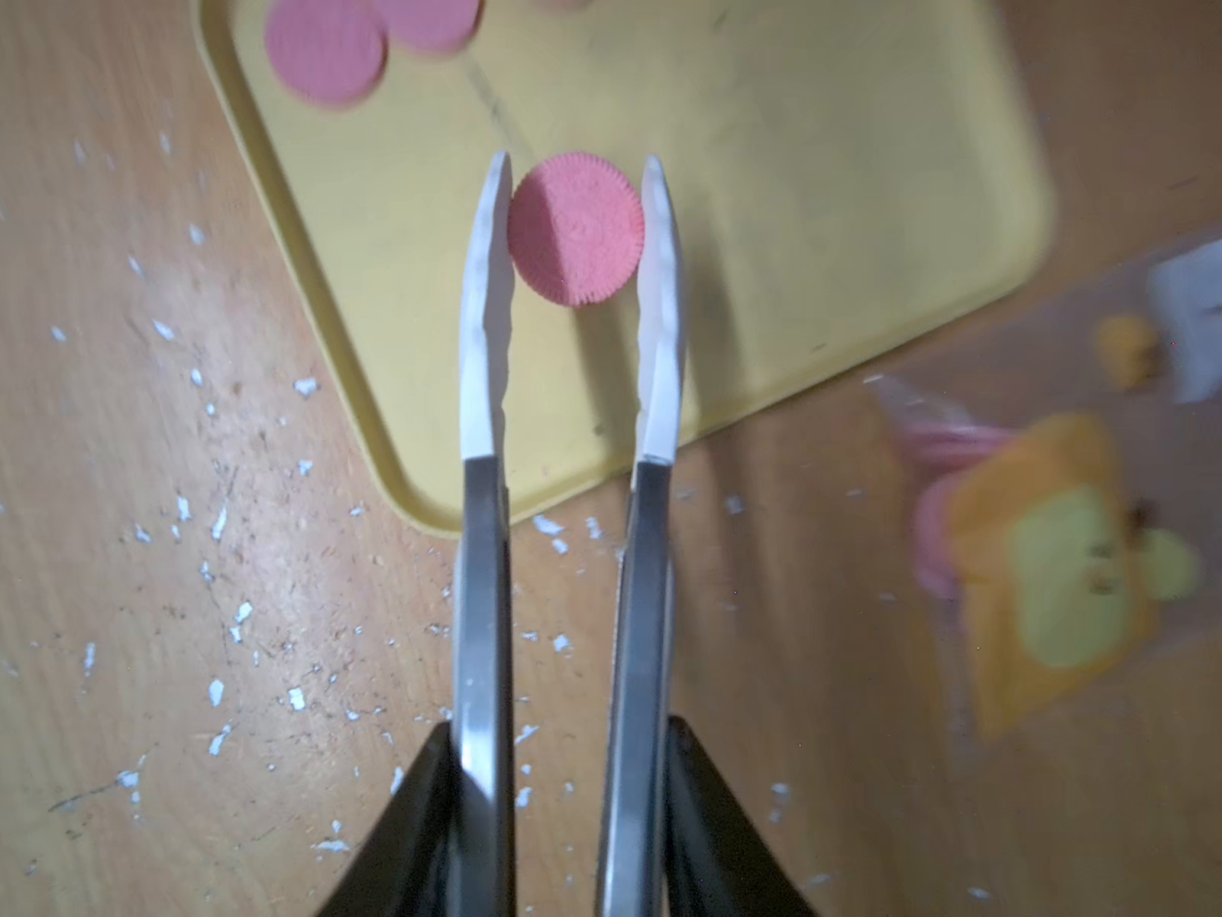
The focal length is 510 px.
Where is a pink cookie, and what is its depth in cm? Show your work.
Position in the image: (575, 218)
Opposite edges: (575, 153), (575, 306)
Size in the image = 306 - 153 = 153 px
Real size ≈ 3.7 cm
Distance from the camera = focal length · real size / size in the image = 510 · 3.7 / 153 = 12.3 cm
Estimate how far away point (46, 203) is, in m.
0.189
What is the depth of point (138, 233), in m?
0.193
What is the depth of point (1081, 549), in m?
0.209
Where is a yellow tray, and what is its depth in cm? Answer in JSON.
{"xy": [835, 122], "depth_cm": 22.9}
